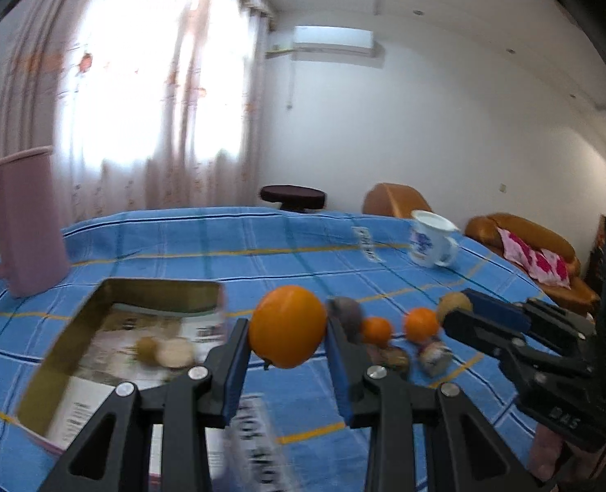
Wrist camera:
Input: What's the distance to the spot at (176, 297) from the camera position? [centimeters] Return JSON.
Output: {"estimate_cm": 24.2}
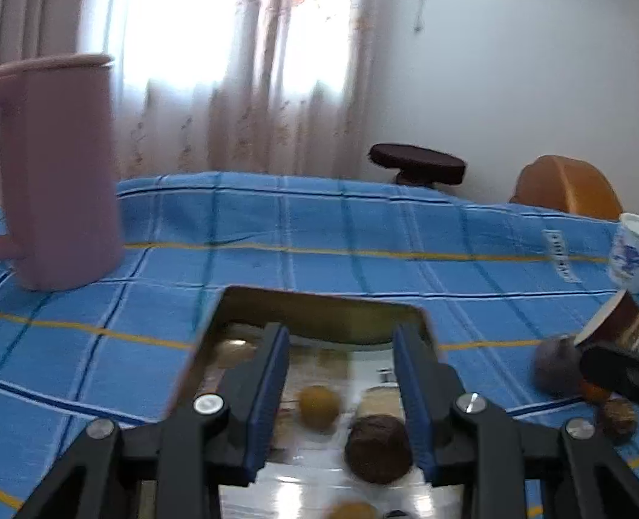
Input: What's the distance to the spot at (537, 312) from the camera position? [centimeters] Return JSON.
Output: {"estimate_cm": 34.6}
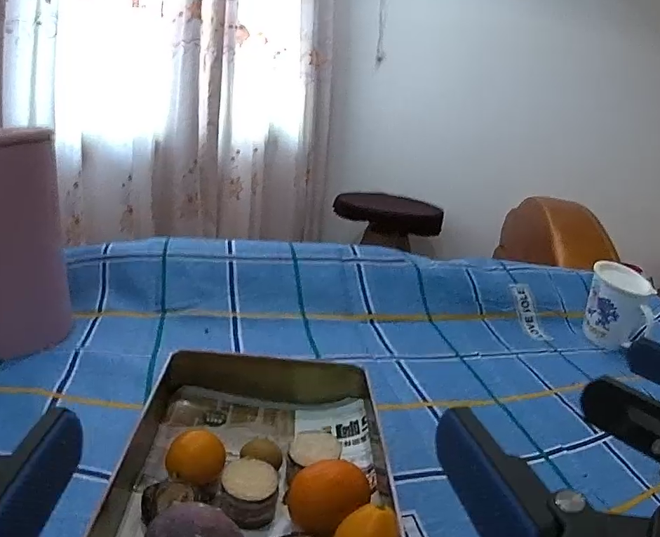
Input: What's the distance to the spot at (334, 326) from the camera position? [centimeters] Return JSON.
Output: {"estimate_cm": 46.9}
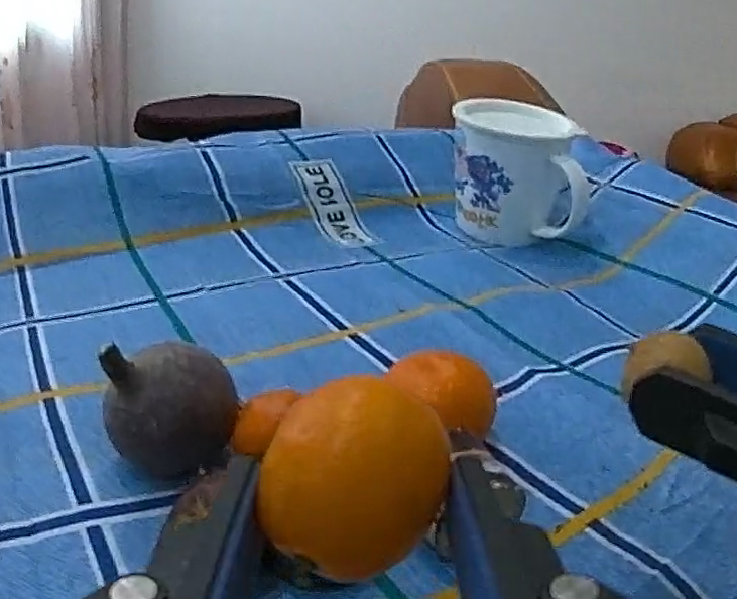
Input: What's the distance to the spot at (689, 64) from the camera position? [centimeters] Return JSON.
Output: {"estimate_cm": 235.5}
